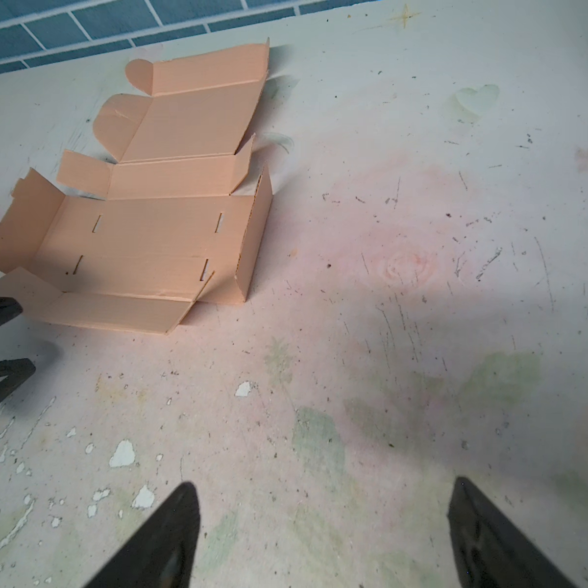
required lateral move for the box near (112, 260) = Left.
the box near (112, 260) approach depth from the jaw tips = 9.8 inches.
